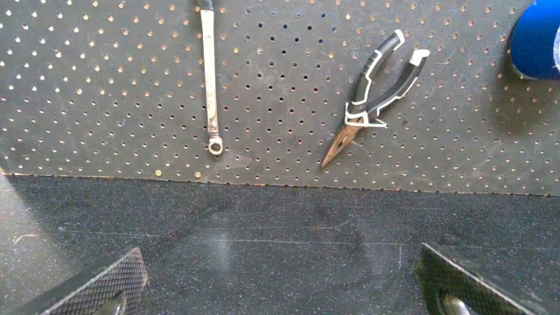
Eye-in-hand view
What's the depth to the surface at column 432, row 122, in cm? 34.4
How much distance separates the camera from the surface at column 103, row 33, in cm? 30.1
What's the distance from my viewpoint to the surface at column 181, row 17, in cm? 29.4
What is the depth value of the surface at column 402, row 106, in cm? 33.5
